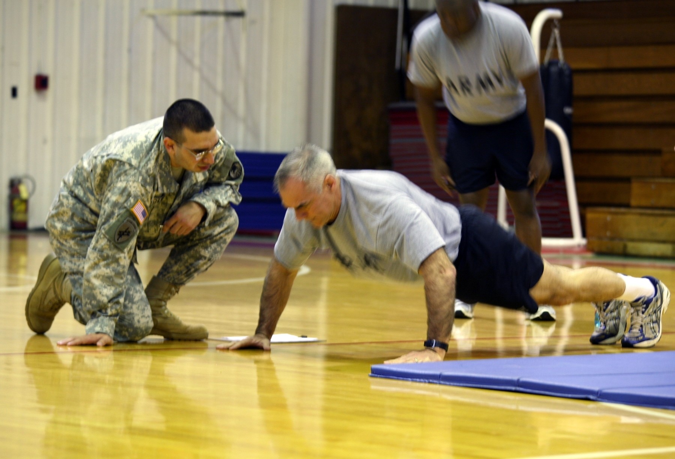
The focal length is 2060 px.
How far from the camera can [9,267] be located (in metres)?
13.3

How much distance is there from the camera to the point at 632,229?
17.7 m

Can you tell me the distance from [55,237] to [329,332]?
117 centimetres

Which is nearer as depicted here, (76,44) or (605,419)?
(605,419)

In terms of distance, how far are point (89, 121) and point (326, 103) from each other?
2.83 m

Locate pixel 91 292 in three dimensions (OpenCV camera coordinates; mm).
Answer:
(-834, 214, 6973)

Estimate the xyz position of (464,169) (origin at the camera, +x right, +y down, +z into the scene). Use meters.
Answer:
(0.59, -0.28, 9.52)

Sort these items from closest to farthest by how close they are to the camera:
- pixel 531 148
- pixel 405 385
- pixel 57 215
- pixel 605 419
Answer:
1. pixel 605 419
2. pixel 405 385
3. pixel 57 215
4. pixel 531 148

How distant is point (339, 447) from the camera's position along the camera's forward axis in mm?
4086

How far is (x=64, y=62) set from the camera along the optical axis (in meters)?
22.0

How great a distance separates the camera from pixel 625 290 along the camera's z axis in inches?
276

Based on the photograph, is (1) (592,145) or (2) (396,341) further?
(1) (592,145)

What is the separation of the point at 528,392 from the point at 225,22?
57.8ft

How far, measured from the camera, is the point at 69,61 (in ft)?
72.3

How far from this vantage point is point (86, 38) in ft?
72.4

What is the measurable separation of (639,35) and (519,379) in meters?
15.7

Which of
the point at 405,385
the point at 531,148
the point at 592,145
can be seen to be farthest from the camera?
the point at 592,145

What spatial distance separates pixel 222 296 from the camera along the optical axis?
10.6 metres

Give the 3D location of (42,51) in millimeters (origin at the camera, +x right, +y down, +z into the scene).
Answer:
(-3153, -1898, 21969)

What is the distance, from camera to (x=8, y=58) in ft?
71.5

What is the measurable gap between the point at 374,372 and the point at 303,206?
21.2 inches

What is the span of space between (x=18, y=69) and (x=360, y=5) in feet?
12.9
